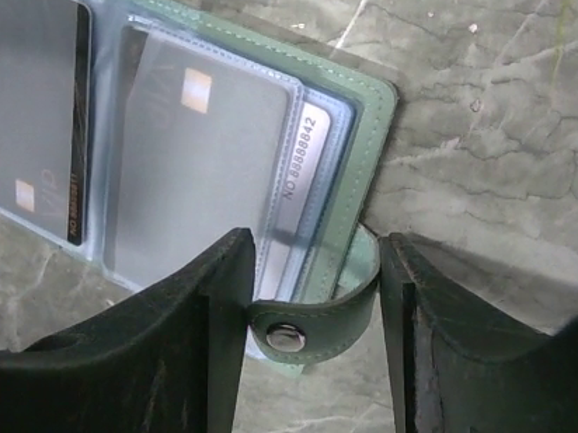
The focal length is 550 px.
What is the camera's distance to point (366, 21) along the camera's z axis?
131 millimetres

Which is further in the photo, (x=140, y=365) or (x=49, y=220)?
(x=49, y=220)

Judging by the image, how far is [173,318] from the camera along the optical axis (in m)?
0.089

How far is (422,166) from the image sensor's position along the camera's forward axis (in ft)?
0.459

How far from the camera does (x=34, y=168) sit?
7.76 inches

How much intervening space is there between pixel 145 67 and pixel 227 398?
0.303 feet

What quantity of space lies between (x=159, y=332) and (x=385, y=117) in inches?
3.21

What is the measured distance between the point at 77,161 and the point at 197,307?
107 mm

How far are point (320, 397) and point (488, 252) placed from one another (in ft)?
0.270

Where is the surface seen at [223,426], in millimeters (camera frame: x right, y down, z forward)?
(-13, 42, 115)

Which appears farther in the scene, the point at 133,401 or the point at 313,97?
the point at 313,97

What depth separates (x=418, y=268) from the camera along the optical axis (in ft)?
0.361

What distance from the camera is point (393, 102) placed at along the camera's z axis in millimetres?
135

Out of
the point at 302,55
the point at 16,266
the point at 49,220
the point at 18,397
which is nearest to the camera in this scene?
the point at 18,397

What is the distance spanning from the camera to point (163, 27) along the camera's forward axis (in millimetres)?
151

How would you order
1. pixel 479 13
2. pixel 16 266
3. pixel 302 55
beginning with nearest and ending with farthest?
pixel 479 13 < pixel 302 55 < pixel 16 266

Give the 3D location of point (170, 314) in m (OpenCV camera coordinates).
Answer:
(-0.018, 0.015, 0.090)

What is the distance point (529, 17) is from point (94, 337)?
0.106 m

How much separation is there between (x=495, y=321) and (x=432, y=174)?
0.212 feet

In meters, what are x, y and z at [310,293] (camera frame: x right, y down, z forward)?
(0.007, 0.022, 0.164)

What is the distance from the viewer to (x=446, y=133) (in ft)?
0.438

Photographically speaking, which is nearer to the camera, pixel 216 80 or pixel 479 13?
pixel 479 13

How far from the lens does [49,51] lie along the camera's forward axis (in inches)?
6.76
